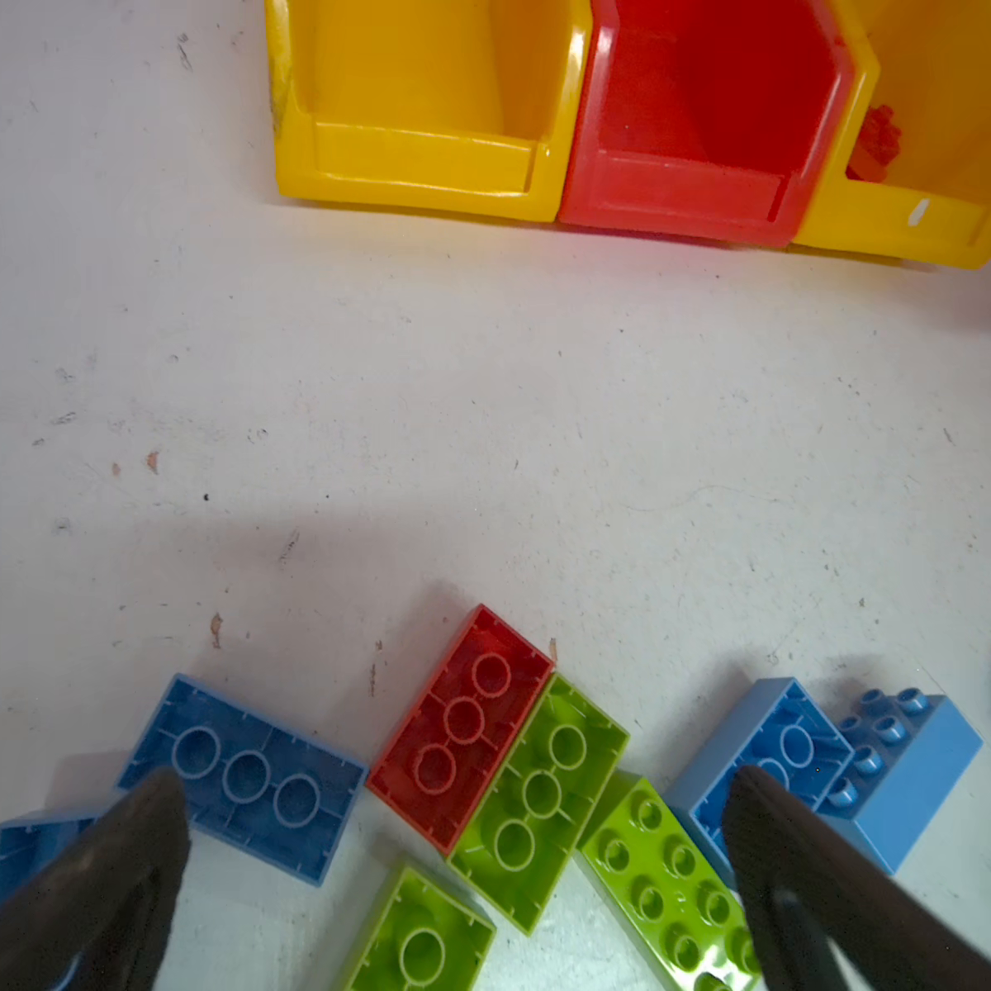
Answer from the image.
Sweeping sideways from the photo's centre, which direction gets you to the edge without ever passing the blue lego at (778, 734), right or left?
=> left
Using column numbers that increase to the right, is the column of the green lego at (514, 848) the smaller number compared with the blue brick at (272, 789)?
=> no
If the image were rotated by four quarter turns, would the blue lego at (778, 734) sit on the left or right?
=> right
From the camera's angle, does the green lego at (514, 848) head right if it's pushed away from the blue brick at (272, 789)?
=> yes
